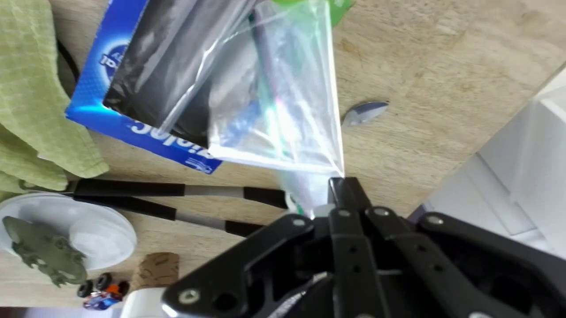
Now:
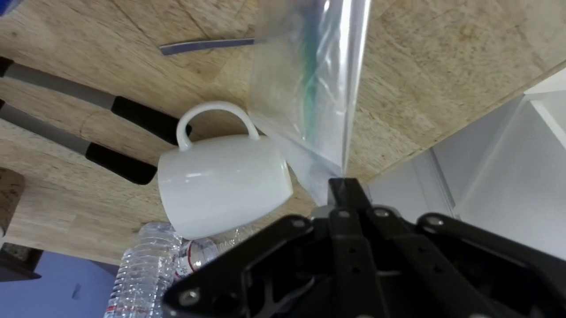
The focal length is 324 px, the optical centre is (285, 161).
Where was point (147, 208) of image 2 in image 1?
hidden
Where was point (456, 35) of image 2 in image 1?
[459, 89]
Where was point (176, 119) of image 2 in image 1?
[280, 190]
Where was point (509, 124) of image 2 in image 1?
[529, 120]
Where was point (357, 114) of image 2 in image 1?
[405, 153]
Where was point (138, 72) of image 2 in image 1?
[255, 168]
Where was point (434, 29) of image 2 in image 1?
[443, 91]
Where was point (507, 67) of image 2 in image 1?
[504, 96]
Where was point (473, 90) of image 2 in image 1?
[485, 116]
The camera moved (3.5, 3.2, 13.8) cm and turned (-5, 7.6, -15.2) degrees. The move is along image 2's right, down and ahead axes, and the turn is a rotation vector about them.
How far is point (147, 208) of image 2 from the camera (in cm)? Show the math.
Match in image 1: hidden, so can't triangulate
Estimated depth ~ 46.4 cm
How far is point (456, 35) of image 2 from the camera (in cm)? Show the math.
Match in image 1: (459, 89)
Lens distortion: small
With the camera's turn undone = (459, 89) rotated by (5, -7.6, 15.2) degrees = (425, 105)
Shift in y = 105 - 35 = 70 px
Pixels from centre = 105 - 161 = -56 px
Depth = (focal length * move down - pixels from centre * move ahead) / shift = (324 * 3.2 - (-56) * 13.8) / 70 = (1036.8 - (-772.8)) / 70 = 1809.6 / 70 = 25.9 cm
